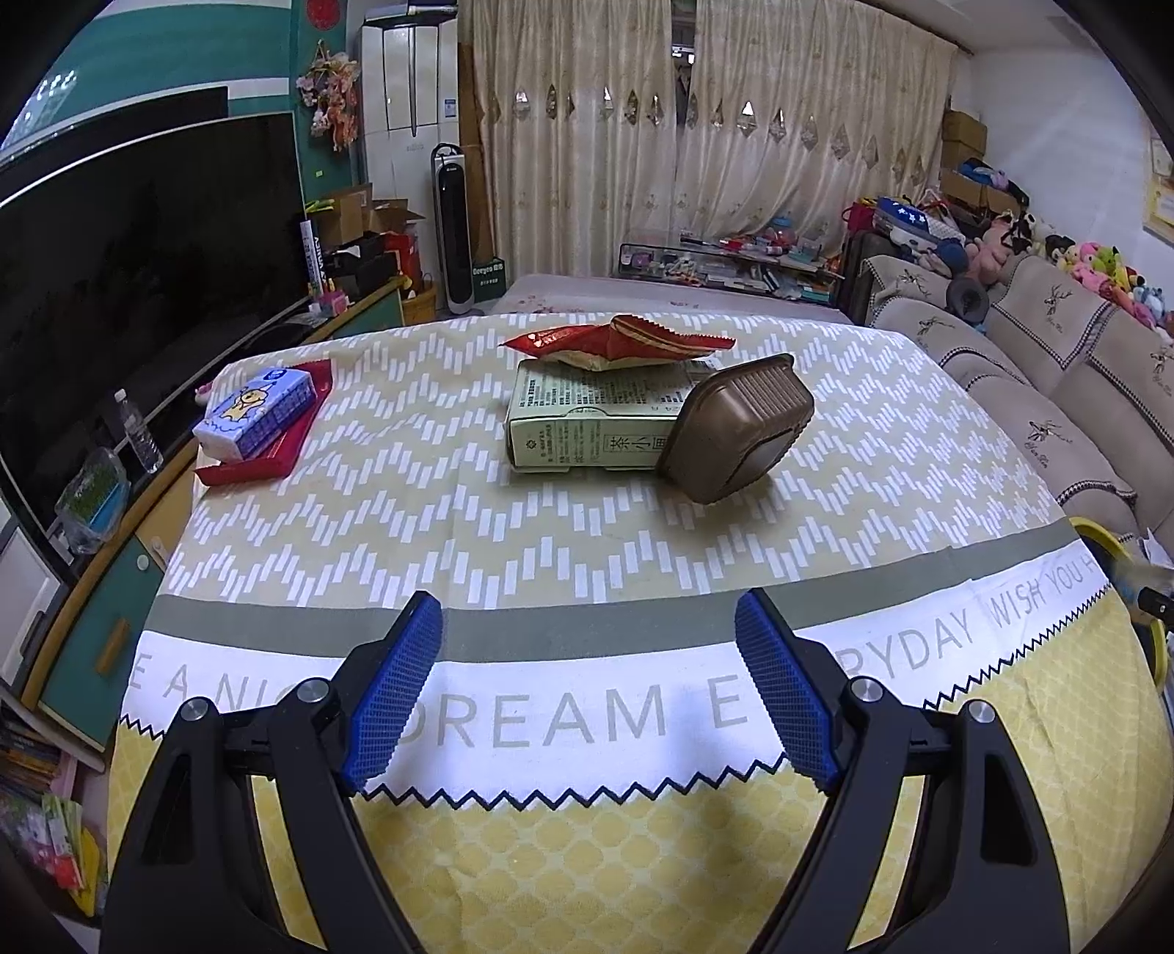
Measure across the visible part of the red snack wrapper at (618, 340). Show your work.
True span ≈ 2.5 cm
Edge pixels: (616, 316), (621, 368)
Span in the image = √((621 - 616)² + (368 - 316)²) = 52 px
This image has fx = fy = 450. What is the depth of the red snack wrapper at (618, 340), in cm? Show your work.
Distance from the camera = focal length × true span / span in the image = 450 × 2.5 / 52 = 21.6 cm
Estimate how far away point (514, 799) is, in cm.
10.9
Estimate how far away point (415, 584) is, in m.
0.167
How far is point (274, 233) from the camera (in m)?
1.183
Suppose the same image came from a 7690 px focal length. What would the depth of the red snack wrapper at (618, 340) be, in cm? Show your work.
Distance from the camera = focal length × true span / span in the image = 7690 × 2.5 / 52 = 369.7 cm
